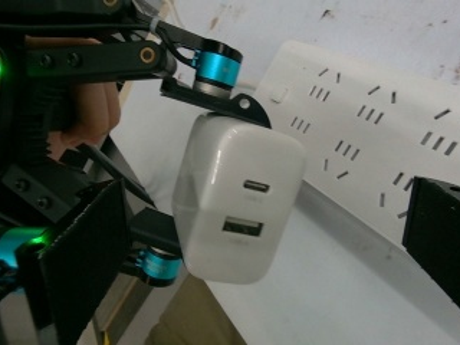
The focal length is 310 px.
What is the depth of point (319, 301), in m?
0.210
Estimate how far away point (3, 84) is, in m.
0.089
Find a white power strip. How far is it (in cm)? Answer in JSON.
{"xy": [387, 135], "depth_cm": 17.8}
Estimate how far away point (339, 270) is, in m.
0.206
